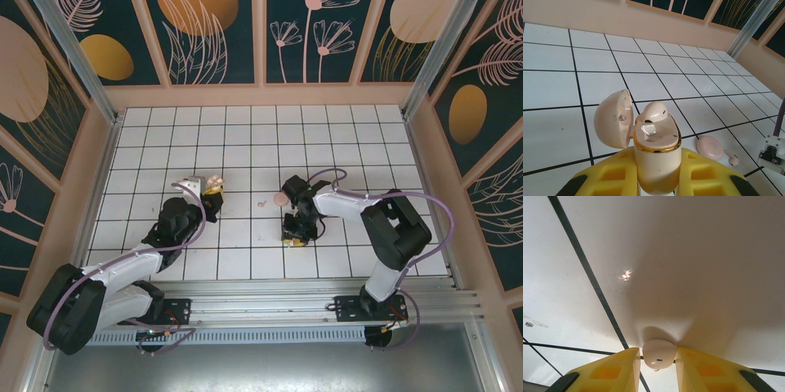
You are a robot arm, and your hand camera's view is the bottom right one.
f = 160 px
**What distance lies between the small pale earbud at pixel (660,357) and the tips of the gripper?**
0.8 cm.

